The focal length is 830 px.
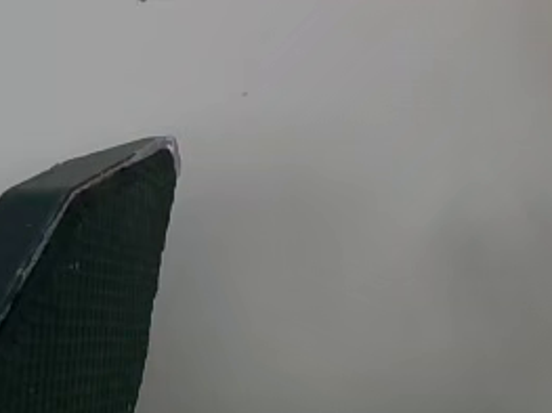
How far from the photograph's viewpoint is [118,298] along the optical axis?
0.283ft

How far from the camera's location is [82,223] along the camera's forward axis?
78 millimetres

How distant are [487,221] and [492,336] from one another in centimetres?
2.8

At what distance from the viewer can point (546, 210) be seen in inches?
6.93

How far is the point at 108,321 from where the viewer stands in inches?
3.28

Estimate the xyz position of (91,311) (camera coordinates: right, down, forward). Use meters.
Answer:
(-0.016, 0.009, 0.079)

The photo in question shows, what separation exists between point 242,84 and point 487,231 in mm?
75

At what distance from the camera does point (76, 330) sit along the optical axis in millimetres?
77

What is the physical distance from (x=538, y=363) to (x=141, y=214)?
93 mm

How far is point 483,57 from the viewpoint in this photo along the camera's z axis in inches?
8.08

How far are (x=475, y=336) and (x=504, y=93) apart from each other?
6.6cm

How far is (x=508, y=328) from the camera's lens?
0.161 m

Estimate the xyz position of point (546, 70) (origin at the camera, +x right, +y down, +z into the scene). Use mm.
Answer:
(68, -34, 200)

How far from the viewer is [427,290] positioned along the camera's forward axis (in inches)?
6.63

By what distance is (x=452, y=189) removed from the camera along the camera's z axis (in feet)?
0.600

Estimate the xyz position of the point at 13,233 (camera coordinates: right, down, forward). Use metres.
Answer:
(-0.022, 0.002, 0.074)
